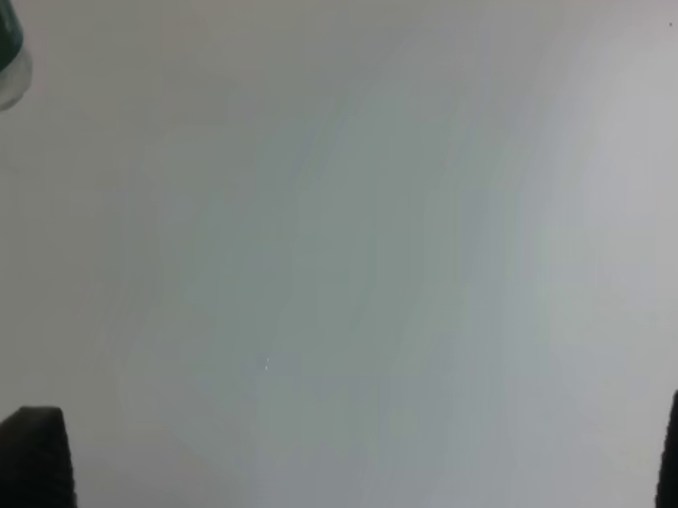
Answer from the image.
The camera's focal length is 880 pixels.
Input: Tell me how far into the scene the surface at (x=450, y=482) sits, measured from the camera.
Output: From the viewpoint of this photo, the surface at (x=450, y=482) is 30.1 centimeters away.
Input: Give the 3D distance separating the surface at (x=450, y=482) and the surface at (x=426, y=314).
Output: The vector from the surface at (x=450, y=482) to the surface at (x=426, y=314) has a length of 6.8 centimeters.
Input: How far is the surface at (x=455, y=350) from the surface at (x=606, y=93)?
Output: The distance separating the surface at (x=455, y=350) and the surface at (x=606, y=93) is roughly 16.7 centimeters.
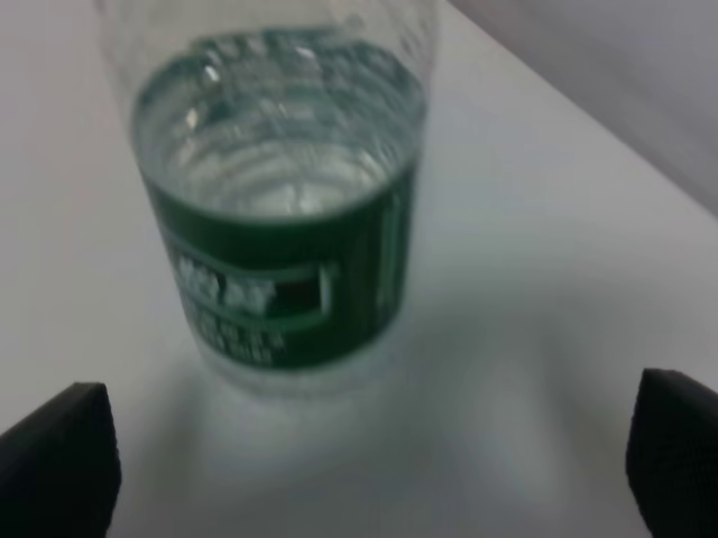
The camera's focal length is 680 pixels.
Input: Tell me how far into the scene the surface at (x=45, y=478) sits, measured from the camera.
Output: From the viewpoint of this photo, the surface at (x=45, y=478) is 10.2 centimeters away.
Input: Give the 3D distance separating the surface at (x=54, y=521) and the surface at (x=45, y=478).
Output: The vector from the surface at (x=54, y=521) to the surface at (x=45, y=478) has a length of 0.8 centimeters.
Input: How far is the surface at (x=131, y=425) from the surface at (x=544, y=460)?
Output: The distance separating the surface at (x=131, y=425) and the surface at (x=544, y=460) is roughly 12.6 centimeters.
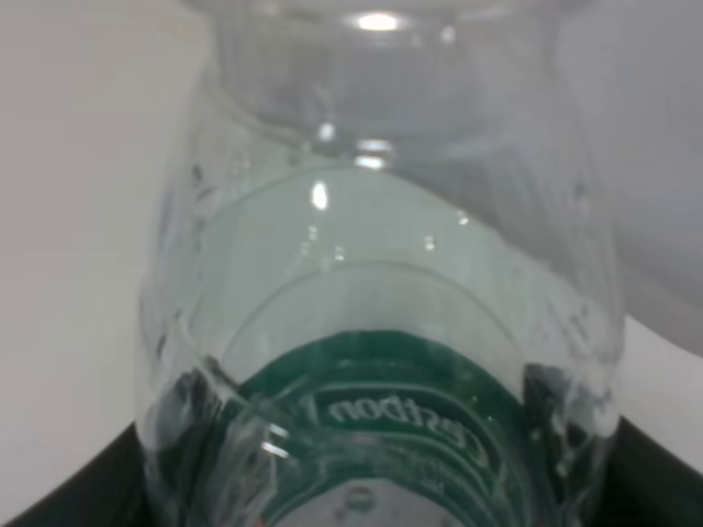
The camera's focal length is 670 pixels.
Input: Tell me how far into the scene the surface at (x=600, y=481) sits, measured from the camera.
Output: From the viewpoint of this photo, the surface at (x=600, y=481) is 8.4 centimeters away.
Input: Give the 3D distance separating the surface at (x=91, y=502) and the surface at (x=153, y=486).
Output: The vector from the surface at (x=91, y=502) to the surface at (x=153, y=486) has a length of 0.9 centimeters.
Input: How far is the surface at (x=653, y=482) from the surface at (x=146, y=440)?
Output: The distance separating the surface at (x=653, y=482) and the surface at (x=146, y=440) is roughly 6.6 centimeters.
